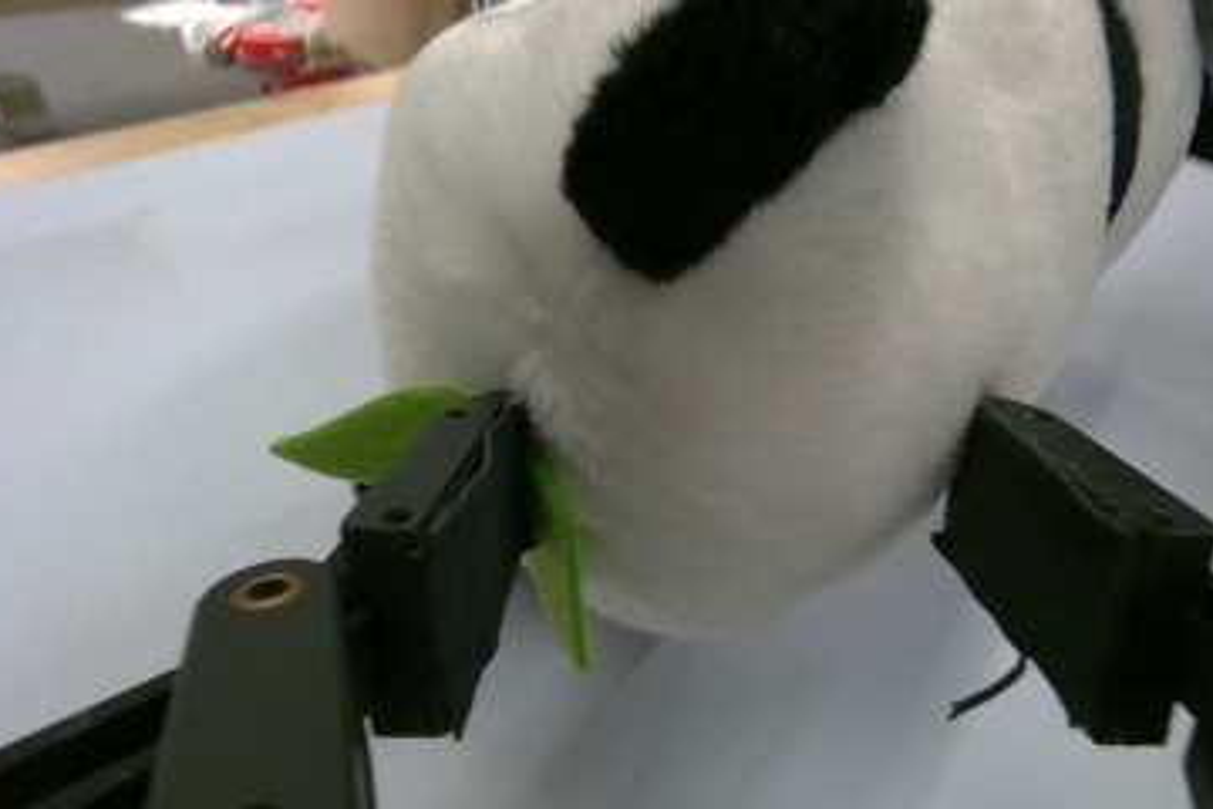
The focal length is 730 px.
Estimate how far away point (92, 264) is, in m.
0.215
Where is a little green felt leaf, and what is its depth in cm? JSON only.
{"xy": [348, 450], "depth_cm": 11.7}
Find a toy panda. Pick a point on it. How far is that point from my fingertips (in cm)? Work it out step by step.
Where the fingertips would meet: pixel (736, 453), depth: about 11.4 cm
Toy panda: pixel (759, 217), depth: about 9.1 cm
Forward = object depth - fingertip depth = 9.1 - 11.4 = -2.3 cm
Right of the fingertips: about 0.1 cm
Down from the fingertips: about -3.1 cm
Total distance = sqrt(forward^2 + right^2 + down^2) = sqrt((-2.3)^2 + 0.1^2 + (-3.1)^2) = 3.9 cm
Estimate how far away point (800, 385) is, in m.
0.100
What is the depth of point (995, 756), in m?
0.151
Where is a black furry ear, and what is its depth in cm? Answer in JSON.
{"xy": [739, 75], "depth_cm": 8.1}
